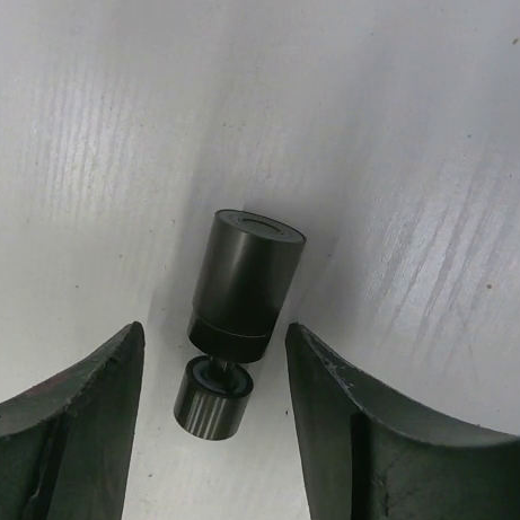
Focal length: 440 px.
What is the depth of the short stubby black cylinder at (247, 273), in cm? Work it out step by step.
Real span: about 4.4 cm
Opposite edges: (224, 359), (263, 217)
Span in pixels = sqrt((263 - 224)^2 + (359 - 217)^2) = 147 px
Depth = focal length * real span / span in pixels = 440 * 4.4 / 147 = 13.2 cm
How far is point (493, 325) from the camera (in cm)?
13.6
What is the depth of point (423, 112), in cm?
12.4
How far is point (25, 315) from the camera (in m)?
0.168
